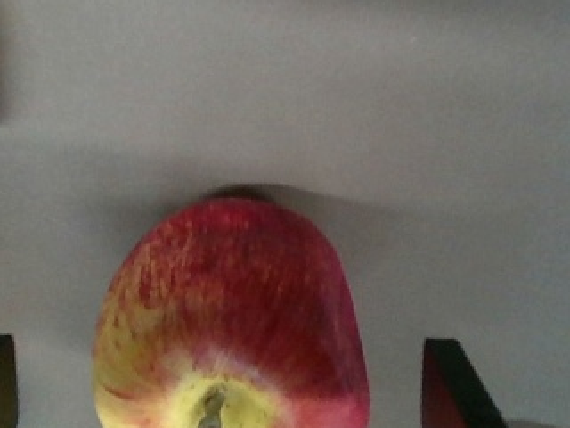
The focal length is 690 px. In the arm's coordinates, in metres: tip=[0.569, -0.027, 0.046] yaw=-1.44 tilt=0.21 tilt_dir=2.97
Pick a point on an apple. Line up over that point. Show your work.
Apple: at (230, 353)
Where the gripper would land: (218, 375)
Gap right in the image ≈ 0.004 m
Gap up in the image ≈ 0.014 m
Image right, in the arm's axes = (cos(yaw), sin(yaw)) = (cos(-1.44), sin(-1.44)) = (0.130, -0.991)
Image up, in the arm's axes = (-sin(yaw), cos(yaw)) = (0.991, 0.130)
Move = gap right * image right + gap up * image up = 0.004 * (0.130, -0.991) + 0.014 * (0.991, 0.130) = (0.014, -0.002) m
Target = tip + move = (0.569, -0.027) + (0.014, -0.002) = (0.583, -0.029) m
Distance to move = sqrt(0.014^2 + (-0.002)^2) = 0.014 m
Lined up before moving (within 0.02 m)? 0.014 < 0.02, so yes
